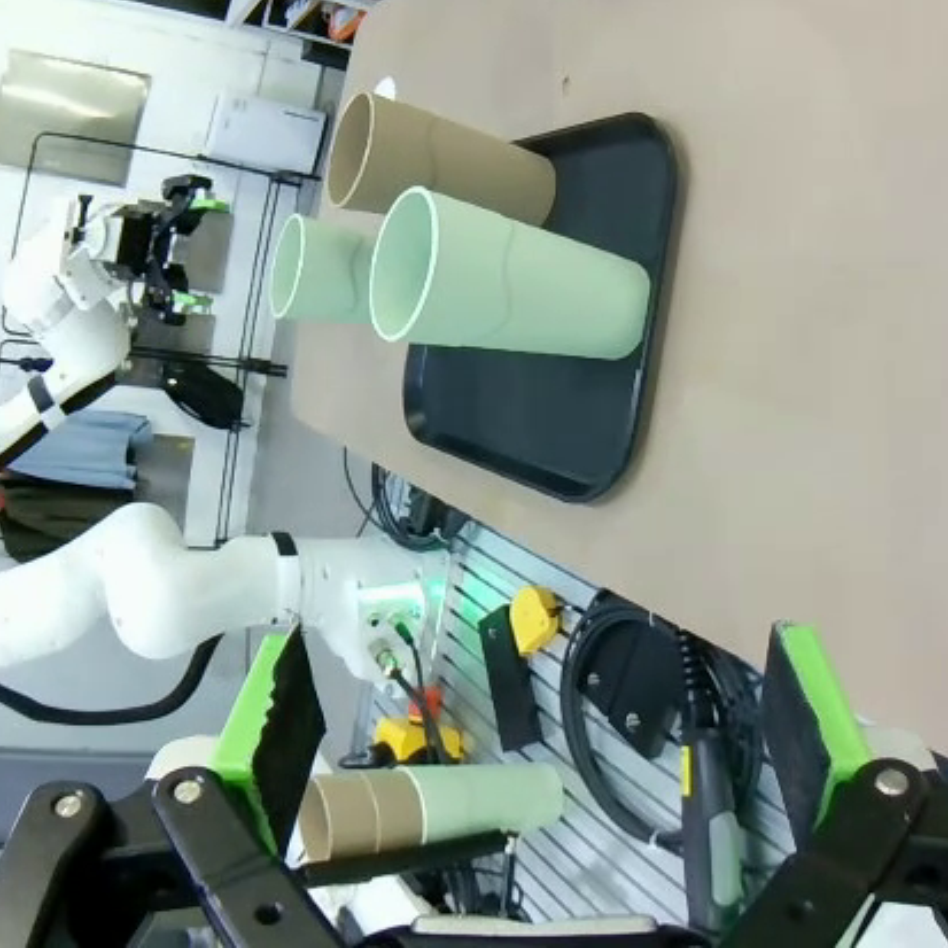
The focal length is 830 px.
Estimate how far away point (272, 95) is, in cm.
395.6
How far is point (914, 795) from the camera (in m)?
0.089
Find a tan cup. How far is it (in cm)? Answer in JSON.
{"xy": [393, 145], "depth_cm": 53.1}
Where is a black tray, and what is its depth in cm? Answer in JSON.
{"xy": [552, 421], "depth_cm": 59.3}
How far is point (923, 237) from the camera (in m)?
0.355
